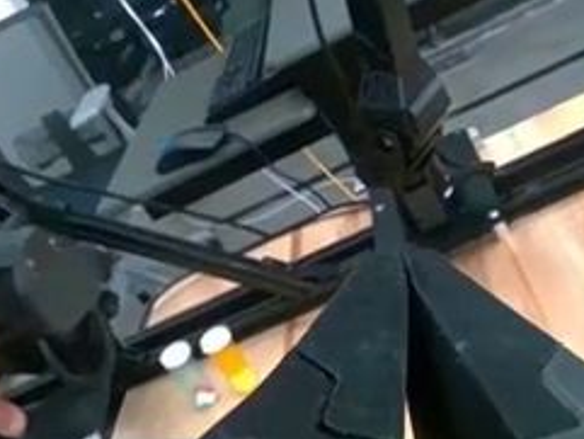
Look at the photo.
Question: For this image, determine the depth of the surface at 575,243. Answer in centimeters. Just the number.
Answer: 64.9

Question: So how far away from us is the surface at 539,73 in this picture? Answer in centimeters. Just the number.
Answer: 295.4

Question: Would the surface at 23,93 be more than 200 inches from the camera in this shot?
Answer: no

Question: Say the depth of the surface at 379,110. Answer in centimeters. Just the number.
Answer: 66.3

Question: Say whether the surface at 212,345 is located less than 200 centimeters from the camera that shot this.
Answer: yes

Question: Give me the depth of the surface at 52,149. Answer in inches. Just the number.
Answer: 112.8

